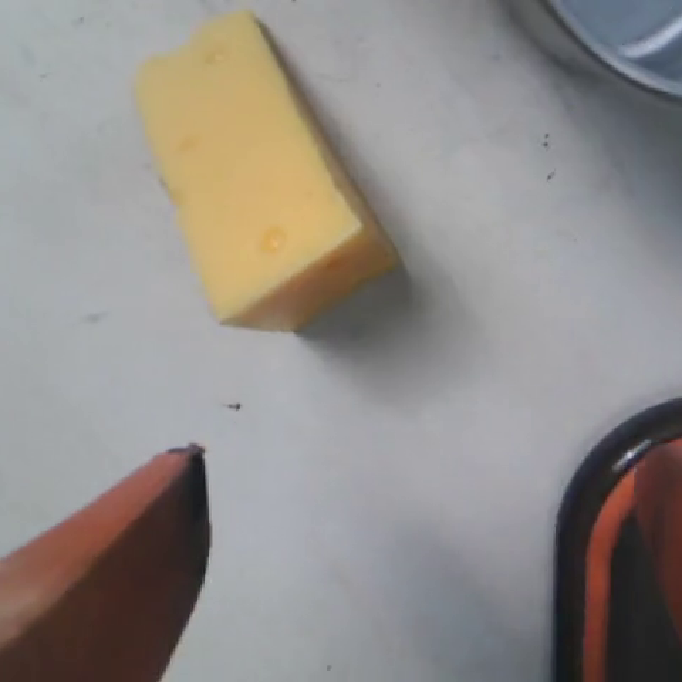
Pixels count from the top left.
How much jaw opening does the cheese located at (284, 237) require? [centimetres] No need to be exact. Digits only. 3
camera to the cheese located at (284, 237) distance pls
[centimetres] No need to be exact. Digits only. 13
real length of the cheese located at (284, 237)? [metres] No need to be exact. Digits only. 0.07
